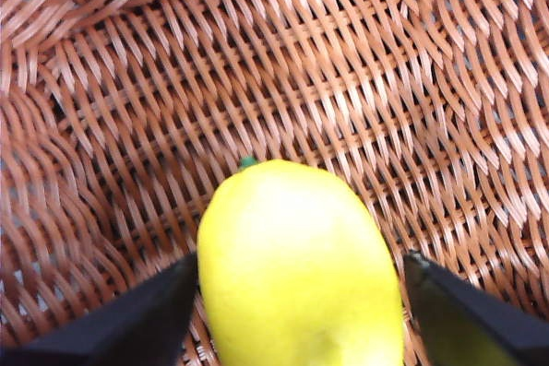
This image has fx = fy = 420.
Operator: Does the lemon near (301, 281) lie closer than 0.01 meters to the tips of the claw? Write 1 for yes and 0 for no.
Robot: 0
